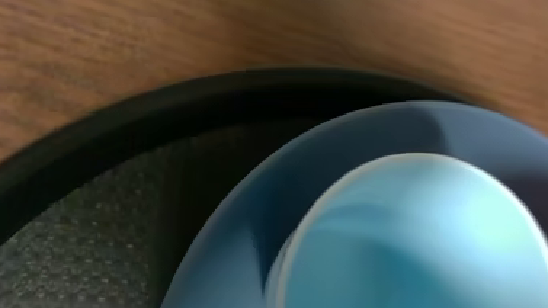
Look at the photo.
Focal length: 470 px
Q1. What is the depth value of the spot at pixel (381, 15)? Tell me briefly.
A1. Looks like 9.3 in.

Q2. What is the depth value of the spot at pixel (329, 228)? Tell me briefly.
A2. Looks like 7.5 in.

Q3. What is the depth value of the spot at pixel (327, 263)? Tell me briefly.
A3. Looks like 7.5 in.

